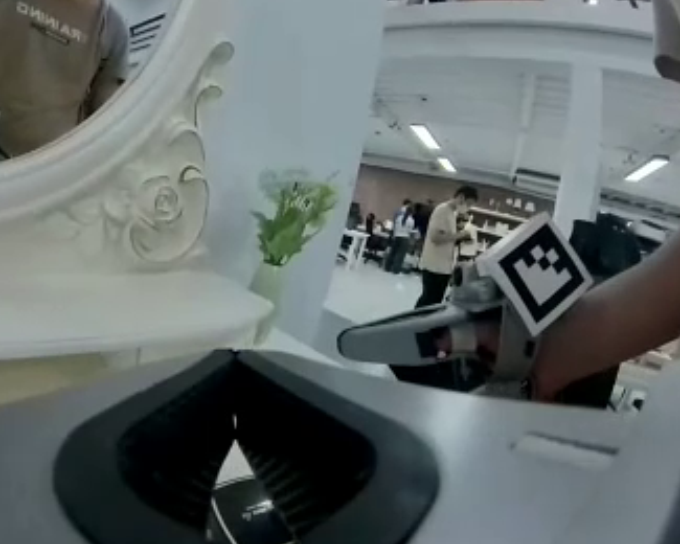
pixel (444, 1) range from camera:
2512 mm
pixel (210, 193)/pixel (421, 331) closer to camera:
Pixel (421, 331)
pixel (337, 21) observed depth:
570 mm
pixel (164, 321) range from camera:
271 mm
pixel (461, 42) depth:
2374 mm
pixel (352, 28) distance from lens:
642 mm
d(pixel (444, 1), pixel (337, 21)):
3044 mm
